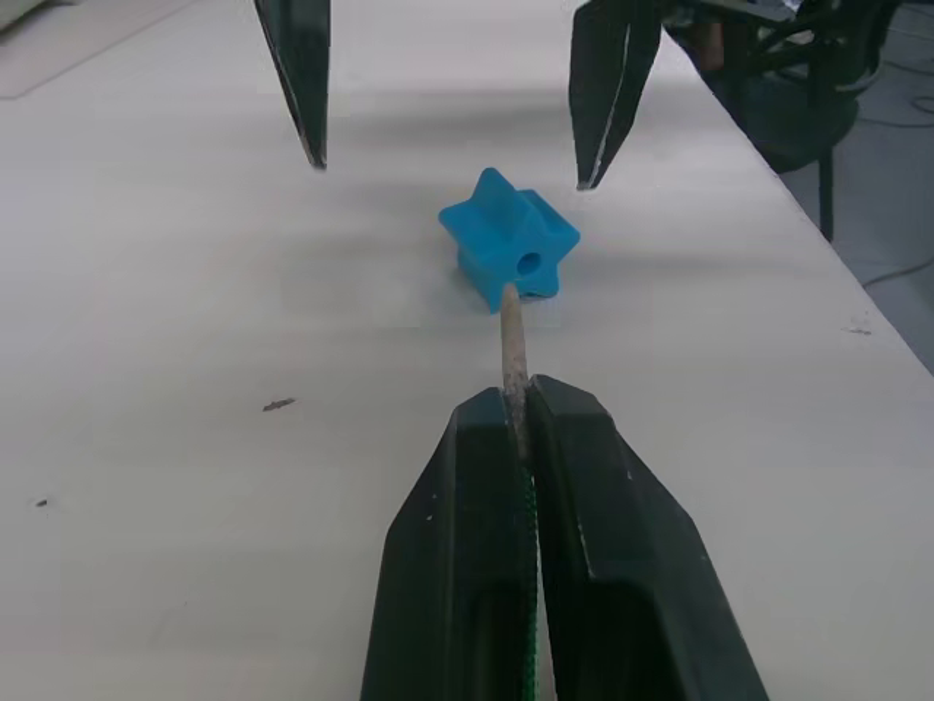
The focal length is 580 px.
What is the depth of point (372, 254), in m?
0.186
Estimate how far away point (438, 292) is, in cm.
17.1
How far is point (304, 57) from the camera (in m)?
0.123
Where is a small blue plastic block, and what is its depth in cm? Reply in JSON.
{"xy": [514, 240], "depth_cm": 15.0}
